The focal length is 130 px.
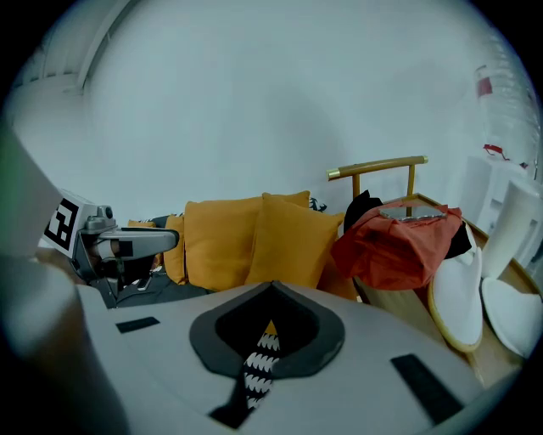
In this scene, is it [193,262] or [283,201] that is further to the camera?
[193,262]

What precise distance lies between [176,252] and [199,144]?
1.652 feet

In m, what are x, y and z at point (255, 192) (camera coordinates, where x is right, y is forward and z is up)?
(-0.064, 0.485, 0.096)

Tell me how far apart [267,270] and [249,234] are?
5.75 inches

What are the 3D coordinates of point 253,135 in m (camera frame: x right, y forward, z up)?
(-0.065, 0.389, 0.277)

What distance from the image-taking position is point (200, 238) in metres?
0.428

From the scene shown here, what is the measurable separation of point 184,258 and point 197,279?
6.17 inches

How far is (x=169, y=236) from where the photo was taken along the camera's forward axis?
0.136 meters

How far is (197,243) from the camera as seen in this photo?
0.435 metres

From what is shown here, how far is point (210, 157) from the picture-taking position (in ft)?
1.486

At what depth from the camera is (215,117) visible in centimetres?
37.5

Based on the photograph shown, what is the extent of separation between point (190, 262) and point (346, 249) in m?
0.556

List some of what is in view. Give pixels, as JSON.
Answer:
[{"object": "zigzag cloth", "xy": [259, 365]}]

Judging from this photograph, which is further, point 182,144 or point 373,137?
point 182,144

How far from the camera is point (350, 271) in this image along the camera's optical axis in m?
0.226

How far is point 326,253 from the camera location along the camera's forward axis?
24.0 cm

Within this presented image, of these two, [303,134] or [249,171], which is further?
[249,171]

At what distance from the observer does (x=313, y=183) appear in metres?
0.427
